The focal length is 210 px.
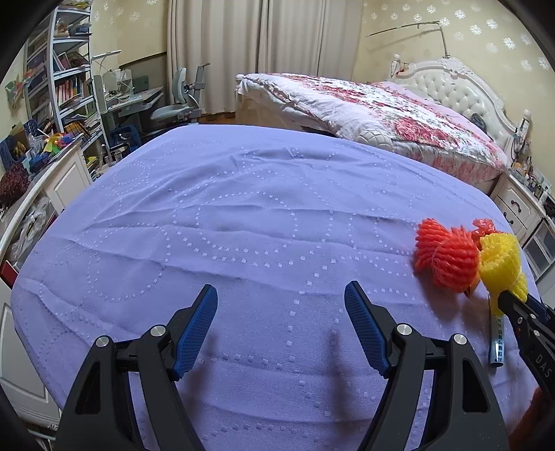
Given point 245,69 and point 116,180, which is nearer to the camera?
point 116,180

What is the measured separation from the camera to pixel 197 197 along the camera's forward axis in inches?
8.69

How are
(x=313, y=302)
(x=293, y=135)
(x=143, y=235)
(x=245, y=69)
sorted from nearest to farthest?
(x=313, y=302), (x=143, y=235), (x=293, y=135), (x=245, y=69)

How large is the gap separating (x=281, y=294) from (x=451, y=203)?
11.94 inches

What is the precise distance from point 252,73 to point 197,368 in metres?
2.77

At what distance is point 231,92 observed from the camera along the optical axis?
2149mm

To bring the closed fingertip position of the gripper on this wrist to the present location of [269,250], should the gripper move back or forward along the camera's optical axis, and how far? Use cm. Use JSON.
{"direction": "forward", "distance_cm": 4.6}

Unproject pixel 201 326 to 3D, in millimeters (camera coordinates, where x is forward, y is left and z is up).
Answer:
(90, 38, -44)

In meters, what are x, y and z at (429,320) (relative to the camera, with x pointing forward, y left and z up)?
(0.133, -0.123, -0.072)

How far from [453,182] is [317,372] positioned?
1.387ft

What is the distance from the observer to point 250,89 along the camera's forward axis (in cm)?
125.3

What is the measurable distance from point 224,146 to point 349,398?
353 millimetres

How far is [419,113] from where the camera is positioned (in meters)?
0.90

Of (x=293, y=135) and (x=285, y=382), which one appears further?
(x=293, y=135)

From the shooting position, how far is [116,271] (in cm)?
14.8

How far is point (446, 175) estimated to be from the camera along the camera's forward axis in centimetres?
33.2

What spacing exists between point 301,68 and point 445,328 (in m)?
2.99

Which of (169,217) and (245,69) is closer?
(169,217)

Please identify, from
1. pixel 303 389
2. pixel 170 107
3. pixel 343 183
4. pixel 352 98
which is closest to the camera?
pixel 303 389

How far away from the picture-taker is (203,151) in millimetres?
302

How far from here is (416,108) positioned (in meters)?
1.11

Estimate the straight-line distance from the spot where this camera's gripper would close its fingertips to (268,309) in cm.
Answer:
2.2

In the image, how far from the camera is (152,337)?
6.5cm

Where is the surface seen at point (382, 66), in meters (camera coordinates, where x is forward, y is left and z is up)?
(2.053, -1.445, 2.372)

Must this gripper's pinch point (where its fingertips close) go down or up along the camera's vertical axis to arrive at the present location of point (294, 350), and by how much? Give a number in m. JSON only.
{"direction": "down", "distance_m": 0.040}

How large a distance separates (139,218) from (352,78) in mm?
3405

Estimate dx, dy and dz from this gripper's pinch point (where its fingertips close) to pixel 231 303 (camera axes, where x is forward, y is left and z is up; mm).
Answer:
(11, 34, -15)
